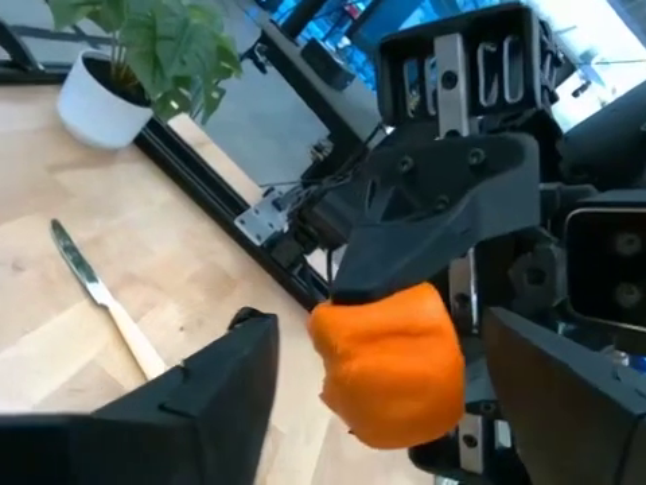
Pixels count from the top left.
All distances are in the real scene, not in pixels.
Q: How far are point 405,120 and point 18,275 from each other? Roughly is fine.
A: In the real scene, point 405,120 and point 18,275 are separated by 35 centimetres, point to point.
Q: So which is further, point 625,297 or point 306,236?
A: Of point 625,297 and point 306,236, the camera is farther from point 306,236.
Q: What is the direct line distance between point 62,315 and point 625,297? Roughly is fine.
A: Straight-line distance, point 62,315 to point 625,297: 40 centimetres.
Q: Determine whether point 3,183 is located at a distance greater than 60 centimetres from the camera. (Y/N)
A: N
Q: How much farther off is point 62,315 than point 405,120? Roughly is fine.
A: Measured from the camera, point 62,315 sits behind point 405,120 by 20 centimetres.
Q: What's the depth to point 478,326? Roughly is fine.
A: Point 478,326 lies at roughly 16 centimetres from the camera.
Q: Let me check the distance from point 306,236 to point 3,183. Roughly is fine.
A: The 3D distance between point 306,236 and point 3,183 comes to 35 centimetres.
